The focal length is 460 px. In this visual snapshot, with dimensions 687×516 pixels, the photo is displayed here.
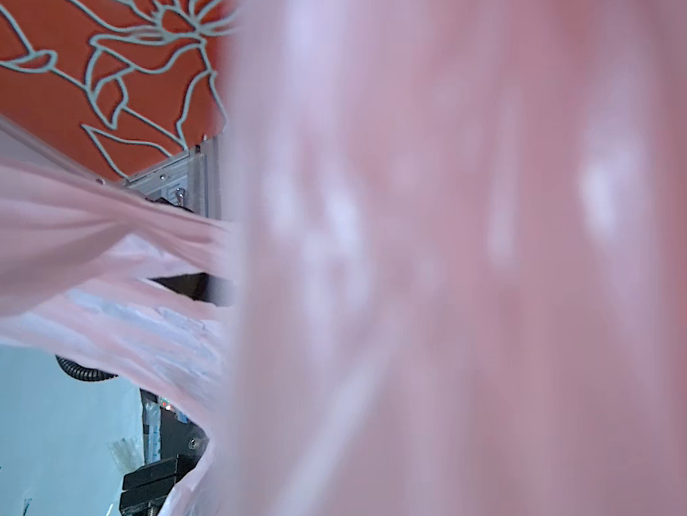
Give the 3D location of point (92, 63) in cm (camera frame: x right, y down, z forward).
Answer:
(-30.8, -22.6, 65.7)

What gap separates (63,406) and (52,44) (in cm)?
40.2

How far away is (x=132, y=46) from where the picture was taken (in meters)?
0.646

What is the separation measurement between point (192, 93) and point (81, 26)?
133mm

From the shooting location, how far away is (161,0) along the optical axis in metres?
0.613

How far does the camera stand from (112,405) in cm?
53.9

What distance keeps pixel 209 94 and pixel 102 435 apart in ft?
1.421

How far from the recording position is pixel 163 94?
696mm

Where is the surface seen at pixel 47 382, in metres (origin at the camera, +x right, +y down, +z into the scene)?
(-0.340, 0.140, 0.597)

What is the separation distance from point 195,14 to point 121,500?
519 millimetres

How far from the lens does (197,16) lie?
62.8 centimetres

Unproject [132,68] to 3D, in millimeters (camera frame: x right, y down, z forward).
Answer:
(-265, -227, 665)

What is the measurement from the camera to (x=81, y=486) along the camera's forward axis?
49.8cm

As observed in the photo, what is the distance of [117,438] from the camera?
1.683ft

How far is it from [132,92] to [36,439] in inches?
16.47

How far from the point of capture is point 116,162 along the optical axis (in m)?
0.760

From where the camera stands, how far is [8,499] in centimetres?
52.7
